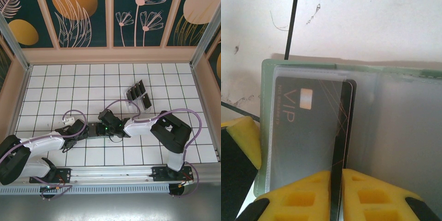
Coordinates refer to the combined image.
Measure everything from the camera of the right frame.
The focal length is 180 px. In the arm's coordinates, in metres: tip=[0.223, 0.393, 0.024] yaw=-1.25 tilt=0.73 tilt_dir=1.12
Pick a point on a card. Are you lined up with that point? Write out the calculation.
Card: at (308, 133)
Where the gripper would land, going straight down: (339, 177)
Gap right in the picture ≈ -0.020 m
Gap up in the picture ≈ 0.022 m
Picture right, in the arm's axes = (cos(yaw), sin(yaw)) = (cos(-1.25), sin(-1.25)) = (0.315, -0.949)
Picture up, in the arm's axes = (-sin(yaw), cos(yaw)) = (0.949, 0.315)
Move = gap right × picture right + gap up × picture up = -0.020 × (0.315, -0.949) + 0.022 × (0.949, 0.315) = (0.015, 0.026) m
Goal = tip + move = (0.223, 0.393) + (0.015, 0.026) = (0.238, 0.419) m
Distance to move = √(0.015² + 0.026²) = 0.030 m
Lined up (within 0.02 m)? 0.030 ≥ 0.02, so no
